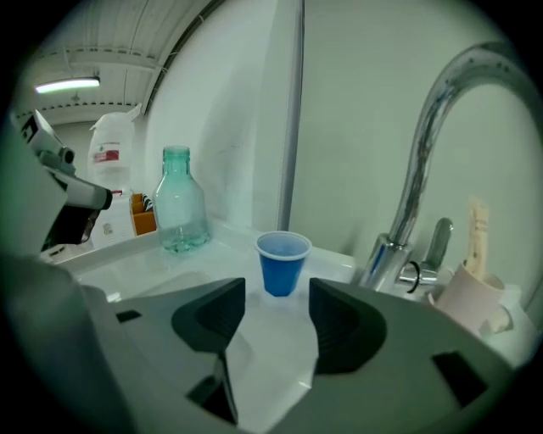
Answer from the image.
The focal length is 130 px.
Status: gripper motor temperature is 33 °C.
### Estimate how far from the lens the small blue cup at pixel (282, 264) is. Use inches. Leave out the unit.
5.8

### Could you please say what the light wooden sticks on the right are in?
The wooden sticks are in a light pinkish cup.

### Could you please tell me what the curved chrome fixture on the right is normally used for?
It is a faucet, normally used for dispensing water.

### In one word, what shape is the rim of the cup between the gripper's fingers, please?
Round.

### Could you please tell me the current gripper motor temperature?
The gripper motor temperature is 33 °C.

